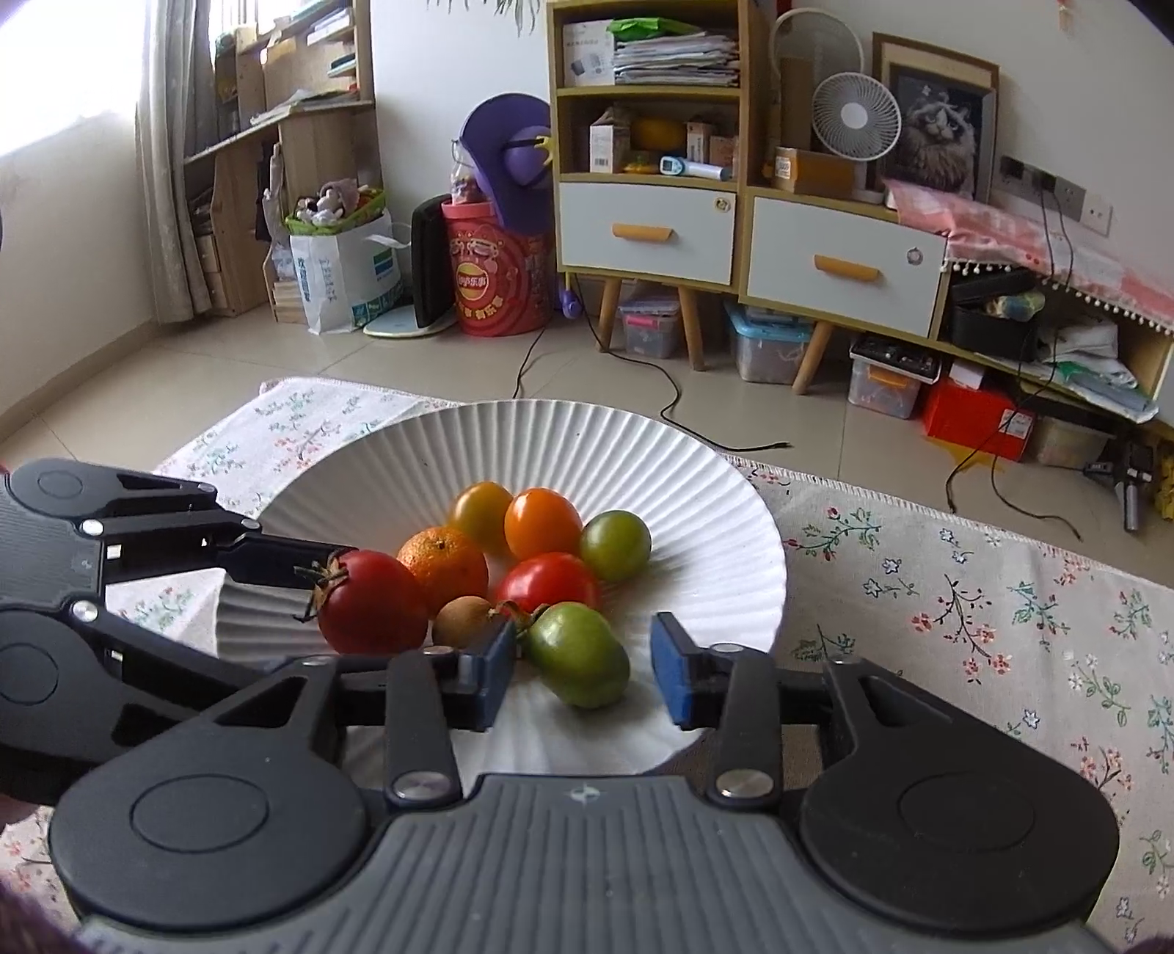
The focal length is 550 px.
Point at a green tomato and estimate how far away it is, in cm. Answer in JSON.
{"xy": [578, 654], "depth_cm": 13.5}
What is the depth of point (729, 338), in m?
1.133
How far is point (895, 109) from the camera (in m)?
0.672
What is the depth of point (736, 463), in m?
0.286
